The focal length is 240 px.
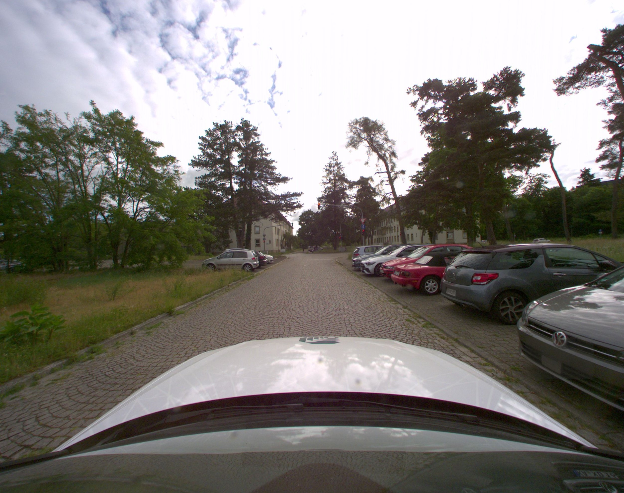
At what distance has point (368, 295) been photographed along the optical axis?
7.48m

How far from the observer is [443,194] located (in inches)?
665

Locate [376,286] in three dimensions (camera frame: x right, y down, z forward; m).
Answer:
(2.47, 1.47, 9.11)

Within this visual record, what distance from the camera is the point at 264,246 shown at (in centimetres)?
5630

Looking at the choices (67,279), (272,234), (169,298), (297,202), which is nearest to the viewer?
(169,298)

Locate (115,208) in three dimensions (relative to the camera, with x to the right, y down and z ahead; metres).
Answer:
(-11.01, -2.10, 13.76)

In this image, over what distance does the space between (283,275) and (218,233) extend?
188 feet

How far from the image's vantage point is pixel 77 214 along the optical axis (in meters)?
13.1

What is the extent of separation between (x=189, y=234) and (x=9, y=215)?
344 inches

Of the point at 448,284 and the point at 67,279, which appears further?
the point at 67,279

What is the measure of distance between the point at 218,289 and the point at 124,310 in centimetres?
403

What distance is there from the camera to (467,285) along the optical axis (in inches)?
191

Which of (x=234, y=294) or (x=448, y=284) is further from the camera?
(x=234, y=294)

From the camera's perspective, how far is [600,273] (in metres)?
3.03

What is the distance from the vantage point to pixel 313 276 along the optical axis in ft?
40.9

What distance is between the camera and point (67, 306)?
7235 millimetres

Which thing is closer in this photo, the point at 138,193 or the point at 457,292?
the point at 457,292

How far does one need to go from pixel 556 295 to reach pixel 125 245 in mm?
19843

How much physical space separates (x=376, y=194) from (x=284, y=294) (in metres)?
31.0

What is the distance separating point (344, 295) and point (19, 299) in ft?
30.7

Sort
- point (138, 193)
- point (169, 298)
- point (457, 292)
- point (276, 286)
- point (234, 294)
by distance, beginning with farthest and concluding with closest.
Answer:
point (138, 193) → point (276, 286) → point (234, 294) → point (169, 298) → point (457, 292)

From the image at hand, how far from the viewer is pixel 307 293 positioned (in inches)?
305

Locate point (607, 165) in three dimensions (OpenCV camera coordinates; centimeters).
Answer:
(4631, -1259, 3701)
